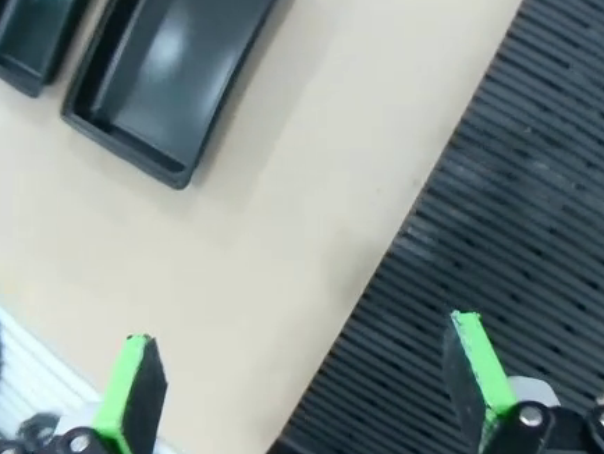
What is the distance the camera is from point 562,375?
0.943 ft

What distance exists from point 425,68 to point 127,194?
0.820ft

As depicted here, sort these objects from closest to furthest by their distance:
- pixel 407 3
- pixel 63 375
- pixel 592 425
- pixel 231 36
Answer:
pixel 592 425 < pixel 407 3 < pixel 231 36 < pixel 63 375

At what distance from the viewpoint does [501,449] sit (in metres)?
0.09

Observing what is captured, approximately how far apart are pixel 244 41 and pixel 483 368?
0.28 meters

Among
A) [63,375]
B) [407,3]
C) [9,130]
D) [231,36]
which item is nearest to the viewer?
[407,3]

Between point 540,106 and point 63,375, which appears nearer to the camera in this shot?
point 540,106

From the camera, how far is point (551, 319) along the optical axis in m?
0.29

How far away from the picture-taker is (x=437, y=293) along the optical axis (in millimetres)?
309

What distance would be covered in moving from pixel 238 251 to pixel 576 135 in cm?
24.6

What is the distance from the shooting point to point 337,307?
0.35 meters

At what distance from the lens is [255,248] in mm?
364

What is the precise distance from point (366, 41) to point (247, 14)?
9.3 centimetres

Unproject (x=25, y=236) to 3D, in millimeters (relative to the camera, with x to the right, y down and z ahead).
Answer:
(-266, 11, 435)

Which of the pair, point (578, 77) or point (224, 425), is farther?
point (224, 425)

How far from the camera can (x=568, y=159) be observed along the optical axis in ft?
0.91

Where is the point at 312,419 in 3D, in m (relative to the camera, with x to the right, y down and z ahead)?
(0.006, 0.137, 0.340)

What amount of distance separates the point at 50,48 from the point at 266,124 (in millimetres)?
202

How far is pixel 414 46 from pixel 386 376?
222 mm

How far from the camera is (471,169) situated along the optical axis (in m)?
0.30

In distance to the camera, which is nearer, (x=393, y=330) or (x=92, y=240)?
(x=393, y=330)

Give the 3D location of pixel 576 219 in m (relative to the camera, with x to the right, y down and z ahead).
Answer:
(0.170, -0.003, 0.280)

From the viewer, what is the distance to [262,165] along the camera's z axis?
0.36 metres
